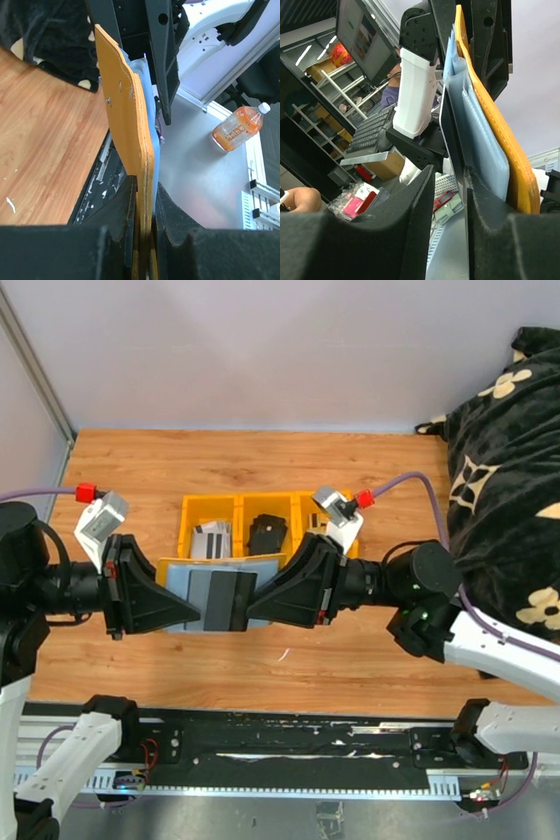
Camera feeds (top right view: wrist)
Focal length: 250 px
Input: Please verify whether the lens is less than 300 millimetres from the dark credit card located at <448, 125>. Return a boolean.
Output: true
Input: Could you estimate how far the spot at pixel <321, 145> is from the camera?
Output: approx. 4646 millimetres
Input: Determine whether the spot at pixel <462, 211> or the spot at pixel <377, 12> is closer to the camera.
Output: the spot at pixel <377, 12>
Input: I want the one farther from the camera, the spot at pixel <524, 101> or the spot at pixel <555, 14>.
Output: the spot at pixel <524, 101>
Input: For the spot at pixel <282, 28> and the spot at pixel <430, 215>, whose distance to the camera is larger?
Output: the spot at pixel <282, 28>
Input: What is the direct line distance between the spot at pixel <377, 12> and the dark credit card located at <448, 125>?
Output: approx. 659 millimetres
